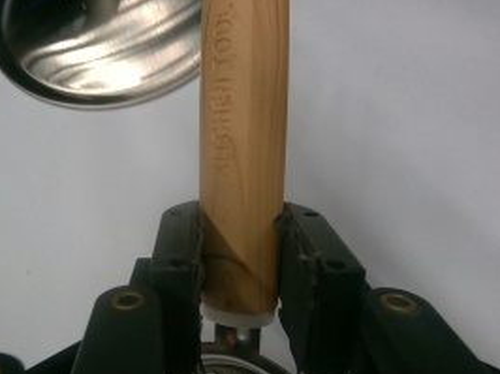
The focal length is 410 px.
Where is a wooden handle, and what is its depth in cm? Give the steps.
Pixel: (245, 17)
Edge pixels: (201, 152), (284, 154)
Size in pixels = √((284 − 201)² + (154 − 152)²) = 83 px
True size ≈ 1.9 cm
Depth = focal length × true size / size in pixels = 410 × 1.9 / 83 = 9.4 cm
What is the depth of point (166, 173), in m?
0.19
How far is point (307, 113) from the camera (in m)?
0.20
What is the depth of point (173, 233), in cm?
8.9
